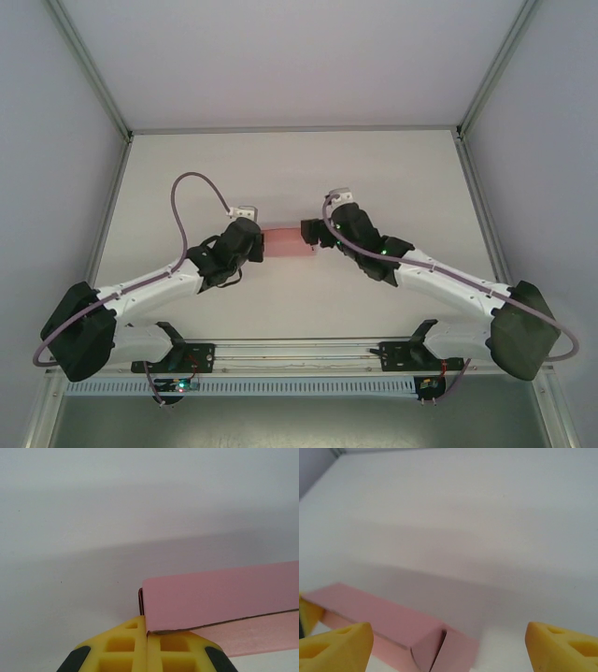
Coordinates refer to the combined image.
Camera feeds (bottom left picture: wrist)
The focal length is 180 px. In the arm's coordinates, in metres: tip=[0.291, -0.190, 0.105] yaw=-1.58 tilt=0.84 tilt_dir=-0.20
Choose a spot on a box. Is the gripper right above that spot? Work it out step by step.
Box: pixel (220, 597)
Where the gripper would land: (132, 628)
Error right in the image ≈ 0.028 m
Error up in the image ≈ 0.013 m
Image right, in the arm's axes = (cos(yaw), sin(yaw)) = (cos(-1.58), sin(-1.58)) = (-0.009, -1.000)
Image up, in the arm's axes = (-sin(yaw), cos(yaw)) = (1.000, -0.009)
Move = error right * image right + error up * image up = 0.028 * (-0.009, -1.000) + 0.013 * (1.000, -0.009) = (0.013, -0.028) m
Target = tip + move = (0.291, -0.190) + (0.013, -0.028) = (0.304, -0.218) m
Length of the move = sqrt(0.013^2 + (-0.028)^2) = 0.031 m
Lined up (within 0.02 m)? 0.031 >= 0.02, so no
